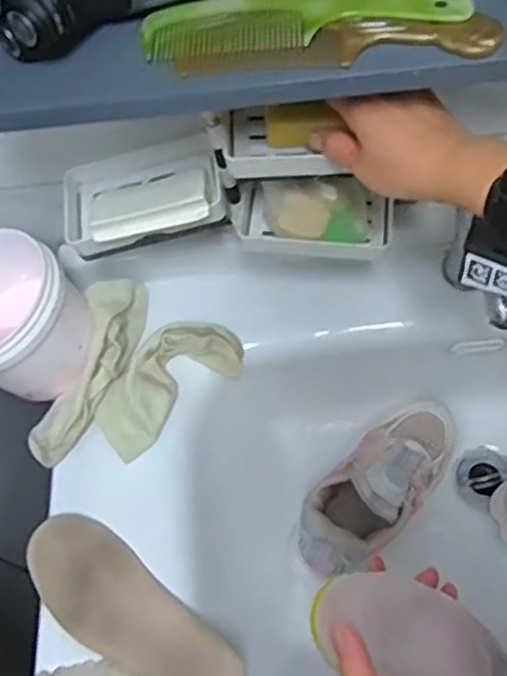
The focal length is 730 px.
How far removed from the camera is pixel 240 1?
0.426m

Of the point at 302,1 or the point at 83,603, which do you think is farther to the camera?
the point at 83,603

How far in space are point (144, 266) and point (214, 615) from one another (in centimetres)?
31.4

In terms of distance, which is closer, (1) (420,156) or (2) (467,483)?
(1) (420,156)

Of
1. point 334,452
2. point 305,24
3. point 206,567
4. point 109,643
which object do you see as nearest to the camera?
point 305,24

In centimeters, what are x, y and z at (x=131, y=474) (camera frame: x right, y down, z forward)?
(-10.5, 11.7, 65.1)

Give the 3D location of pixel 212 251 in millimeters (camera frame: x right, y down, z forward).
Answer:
(-39, -85, 702)

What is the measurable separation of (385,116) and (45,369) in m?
0.368

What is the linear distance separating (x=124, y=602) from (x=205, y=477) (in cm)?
14.4

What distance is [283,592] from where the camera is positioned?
2.205 ft

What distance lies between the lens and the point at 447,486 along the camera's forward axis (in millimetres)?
722

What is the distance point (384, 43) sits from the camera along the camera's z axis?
1.342 feet

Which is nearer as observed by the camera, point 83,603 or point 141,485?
point 83,603

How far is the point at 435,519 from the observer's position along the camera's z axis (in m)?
0.695

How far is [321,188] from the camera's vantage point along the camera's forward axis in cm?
57.9

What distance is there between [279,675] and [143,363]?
0.282m

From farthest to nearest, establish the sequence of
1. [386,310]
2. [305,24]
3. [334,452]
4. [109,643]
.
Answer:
[334,452] → [386,310] → [109,643] → [305,24]

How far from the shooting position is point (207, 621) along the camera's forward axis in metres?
0.594

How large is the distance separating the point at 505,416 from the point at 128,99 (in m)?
0.523

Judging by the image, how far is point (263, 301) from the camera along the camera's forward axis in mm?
715

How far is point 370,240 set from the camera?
601 millimetres

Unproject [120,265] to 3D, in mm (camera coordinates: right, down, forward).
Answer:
(-123, -69, 689)

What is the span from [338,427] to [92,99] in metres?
0.474
